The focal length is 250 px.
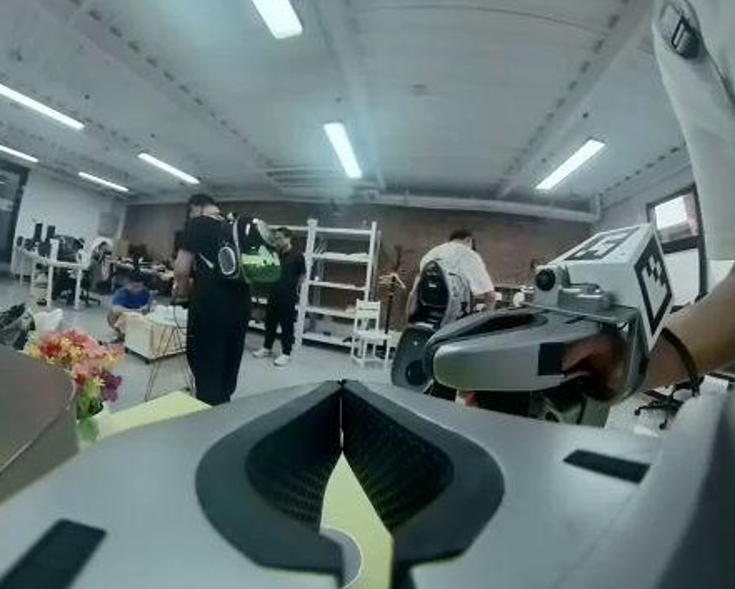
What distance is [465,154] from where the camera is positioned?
306.7cm

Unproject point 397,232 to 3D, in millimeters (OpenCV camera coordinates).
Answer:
(551, -1100, 4441)

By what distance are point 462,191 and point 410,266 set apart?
1745mm

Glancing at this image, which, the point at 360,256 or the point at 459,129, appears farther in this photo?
the point at 360,256

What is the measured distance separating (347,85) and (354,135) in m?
1.145

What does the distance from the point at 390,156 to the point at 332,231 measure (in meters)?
1.556

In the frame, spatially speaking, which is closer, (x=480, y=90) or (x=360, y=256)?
(x=480, y=90)

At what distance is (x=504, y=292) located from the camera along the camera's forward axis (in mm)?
4121

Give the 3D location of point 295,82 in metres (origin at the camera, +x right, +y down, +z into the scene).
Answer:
(-0.683, -2.096, 1.913)

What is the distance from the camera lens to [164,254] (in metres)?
4.293

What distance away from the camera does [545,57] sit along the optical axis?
51.10 inches

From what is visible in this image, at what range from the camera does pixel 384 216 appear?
4.480m

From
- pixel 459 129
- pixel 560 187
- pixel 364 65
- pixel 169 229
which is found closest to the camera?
pixel 364 65

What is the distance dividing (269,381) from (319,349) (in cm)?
134.3

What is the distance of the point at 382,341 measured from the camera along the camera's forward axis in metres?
3.818

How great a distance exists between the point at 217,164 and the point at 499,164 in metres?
4.781

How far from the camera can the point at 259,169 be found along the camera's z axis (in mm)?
3665

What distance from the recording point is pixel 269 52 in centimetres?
149.9

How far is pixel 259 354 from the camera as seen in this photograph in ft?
10.485

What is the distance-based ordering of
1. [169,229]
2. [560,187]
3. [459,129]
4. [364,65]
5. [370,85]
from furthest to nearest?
[169,229] → [560,187] → [459,129] → [370,85] → [364,65]

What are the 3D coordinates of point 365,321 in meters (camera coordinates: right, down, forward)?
(-0.024, 0.415, 3.924)

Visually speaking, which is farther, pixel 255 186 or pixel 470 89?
pixel 255 186

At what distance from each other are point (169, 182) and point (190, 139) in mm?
2086
